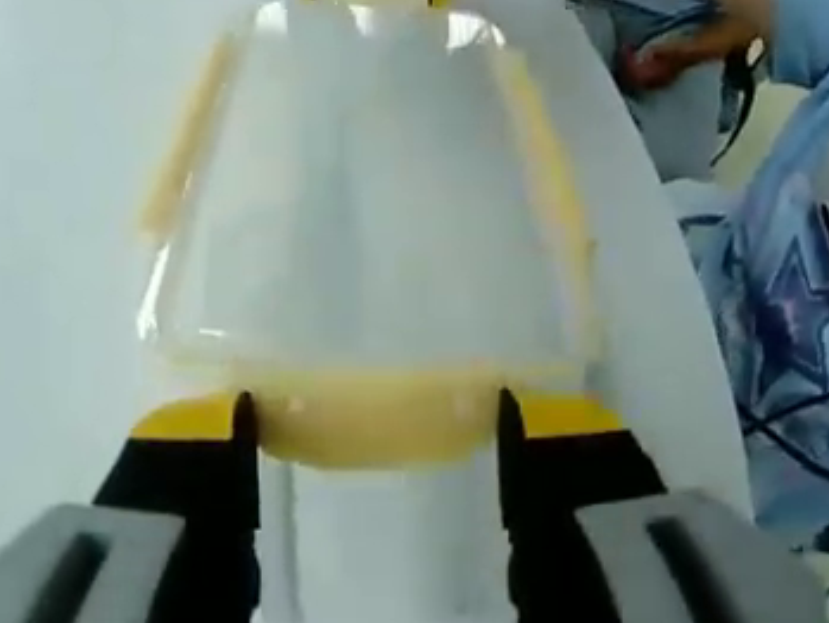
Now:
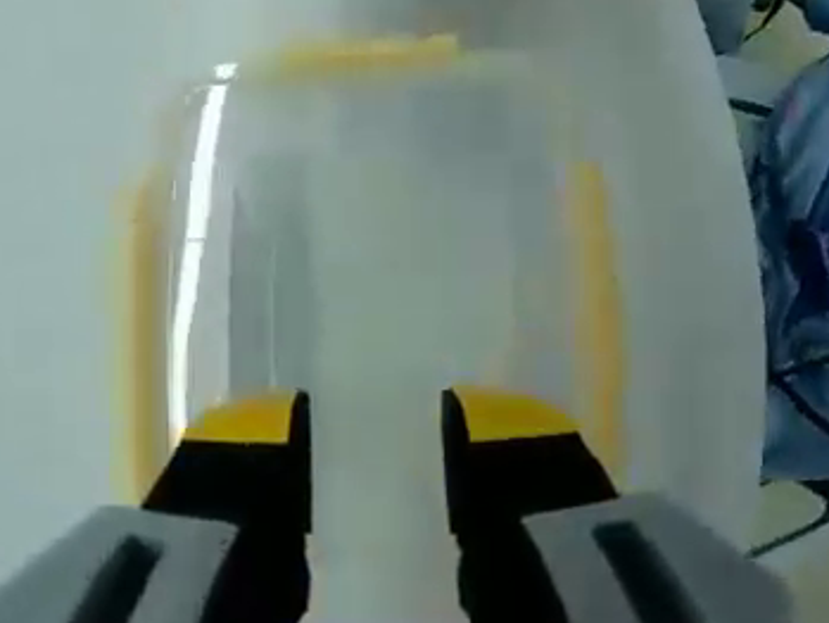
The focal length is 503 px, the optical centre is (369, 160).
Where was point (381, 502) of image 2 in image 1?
[394, 571]
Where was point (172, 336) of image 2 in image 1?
hidden
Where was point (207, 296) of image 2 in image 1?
hidden
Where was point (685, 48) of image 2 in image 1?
[635, 163]
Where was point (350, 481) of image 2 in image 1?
[364, 552]
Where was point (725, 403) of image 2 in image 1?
[710, 456]
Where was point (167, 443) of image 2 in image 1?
hidden
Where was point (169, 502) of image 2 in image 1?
on the gripper
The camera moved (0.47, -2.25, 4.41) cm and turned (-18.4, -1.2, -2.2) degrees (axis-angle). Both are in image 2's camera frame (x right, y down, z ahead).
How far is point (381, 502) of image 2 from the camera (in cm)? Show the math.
In image 1: (394, 571)
Lens distortion: too large to triangulate
Estimated depth ≈ 17.9 cm
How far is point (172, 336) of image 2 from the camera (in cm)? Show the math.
In image 1: hidden, so can't triangulate
Estimated depth ≈ 20.3 cm
